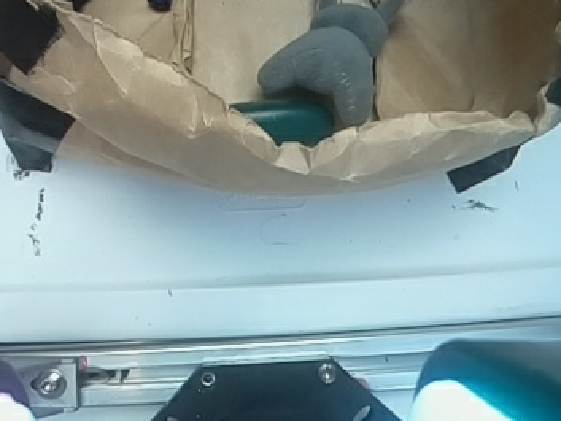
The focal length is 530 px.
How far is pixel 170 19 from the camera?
0.273m

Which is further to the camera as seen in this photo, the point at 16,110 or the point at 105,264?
the point at 105,264

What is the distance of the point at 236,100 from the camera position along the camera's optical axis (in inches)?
10.91

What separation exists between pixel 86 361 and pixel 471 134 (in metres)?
0.209

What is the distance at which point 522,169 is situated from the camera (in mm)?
296

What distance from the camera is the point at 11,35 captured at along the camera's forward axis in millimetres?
156

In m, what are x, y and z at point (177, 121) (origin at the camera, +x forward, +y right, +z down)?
(0.154, -0.030, -0.027)

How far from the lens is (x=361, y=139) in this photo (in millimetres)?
155

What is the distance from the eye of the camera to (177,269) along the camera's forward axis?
0.269 metres

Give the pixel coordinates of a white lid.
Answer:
(261, 253)

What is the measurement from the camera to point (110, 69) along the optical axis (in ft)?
0.501

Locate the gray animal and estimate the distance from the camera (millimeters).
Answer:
(334,59), 242 millimeters

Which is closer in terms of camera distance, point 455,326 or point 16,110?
point 16,110

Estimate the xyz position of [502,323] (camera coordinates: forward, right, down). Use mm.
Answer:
(290, 118, 60)

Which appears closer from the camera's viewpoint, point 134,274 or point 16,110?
point 16,110

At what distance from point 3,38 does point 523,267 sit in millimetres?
270

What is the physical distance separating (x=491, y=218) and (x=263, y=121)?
0.134m

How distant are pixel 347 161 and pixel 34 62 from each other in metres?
0.104

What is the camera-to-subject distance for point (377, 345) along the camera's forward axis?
0.918 ft
